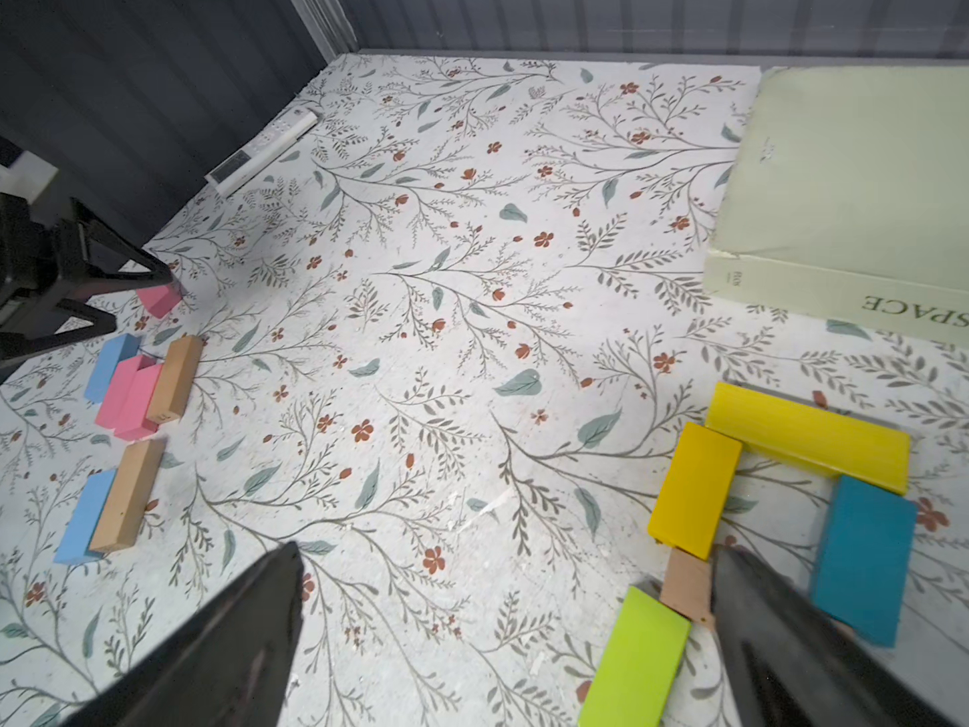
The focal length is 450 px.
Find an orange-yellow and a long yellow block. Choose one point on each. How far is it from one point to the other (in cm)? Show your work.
Orange-yellow: at (697, 488), depth ≈ 23.5 cm
Long yellow block: at (806, 436), depth ≈ 23.4 cm
Difference across the image ≈ 6.2 cm
Depth difference = 23.5 - 23.4 = 0.1 cm
Distance = √(difference across the image² + depth difference²) = √(6.2² + 0.1²) = 6.2 cm
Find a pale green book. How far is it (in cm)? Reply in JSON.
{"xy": [931, 202], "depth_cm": 25.3}
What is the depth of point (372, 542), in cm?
28.4
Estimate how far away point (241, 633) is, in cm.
7.2
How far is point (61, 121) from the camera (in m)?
0.50
